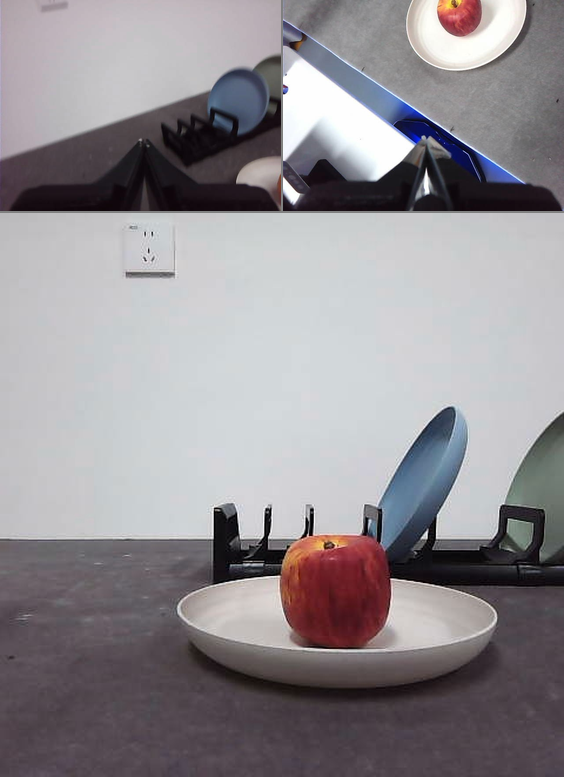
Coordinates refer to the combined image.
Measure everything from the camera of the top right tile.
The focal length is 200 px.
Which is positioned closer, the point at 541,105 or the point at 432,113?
the point at 541,105

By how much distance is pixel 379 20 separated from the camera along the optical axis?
415 mm

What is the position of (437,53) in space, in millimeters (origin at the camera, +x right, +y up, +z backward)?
(20, 94, -361)

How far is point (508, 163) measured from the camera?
29.9 centimetres

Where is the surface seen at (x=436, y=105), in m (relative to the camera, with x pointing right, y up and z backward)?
(0.017, -0.002, -0.347)

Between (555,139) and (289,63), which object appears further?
(289,63)

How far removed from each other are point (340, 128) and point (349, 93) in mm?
72

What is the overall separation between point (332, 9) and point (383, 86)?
0.238 meters

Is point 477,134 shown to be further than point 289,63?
No

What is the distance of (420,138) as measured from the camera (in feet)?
3.113

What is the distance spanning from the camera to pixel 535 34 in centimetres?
32.2

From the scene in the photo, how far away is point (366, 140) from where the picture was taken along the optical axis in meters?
0.374

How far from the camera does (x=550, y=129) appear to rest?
0.292 meters

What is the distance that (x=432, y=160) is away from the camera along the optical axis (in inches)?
3.98

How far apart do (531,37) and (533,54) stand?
2.9 centimetres

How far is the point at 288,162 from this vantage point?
1.362ft

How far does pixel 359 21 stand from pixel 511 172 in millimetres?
413
